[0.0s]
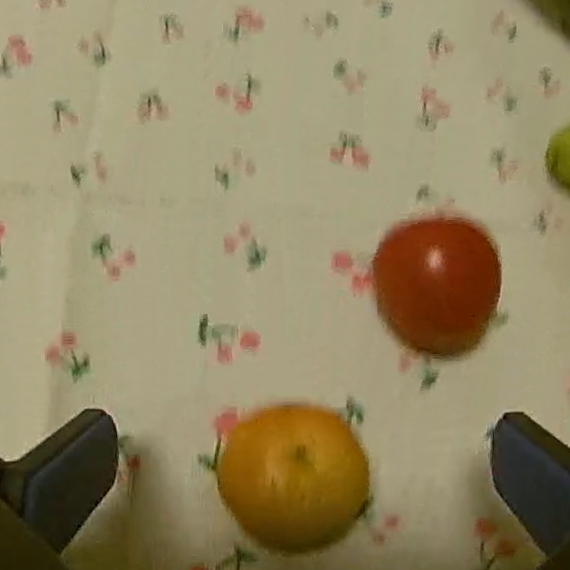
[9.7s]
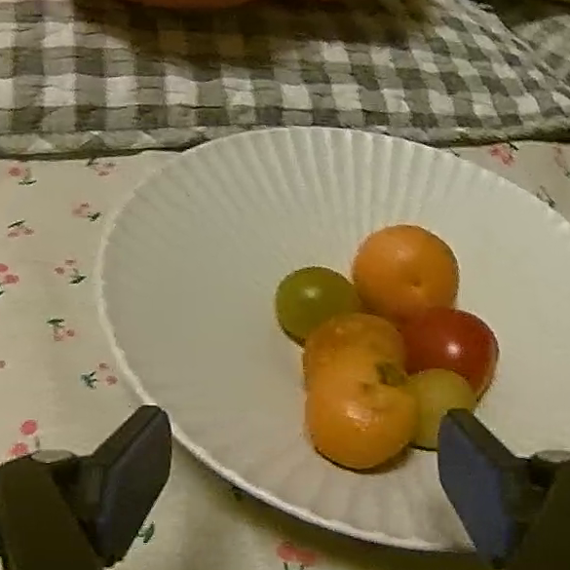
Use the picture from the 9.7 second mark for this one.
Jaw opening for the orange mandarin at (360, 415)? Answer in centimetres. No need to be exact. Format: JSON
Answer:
{"result_cm": 3}
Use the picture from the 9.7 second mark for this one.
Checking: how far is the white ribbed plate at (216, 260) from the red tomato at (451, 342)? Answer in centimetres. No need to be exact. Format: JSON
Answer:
{"result_cm": 9}
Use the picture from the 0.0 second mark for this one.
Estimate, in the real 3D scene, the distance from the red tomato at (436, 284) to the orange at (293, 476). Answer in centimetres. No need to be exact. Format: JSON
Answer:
{"result_cm": 7}
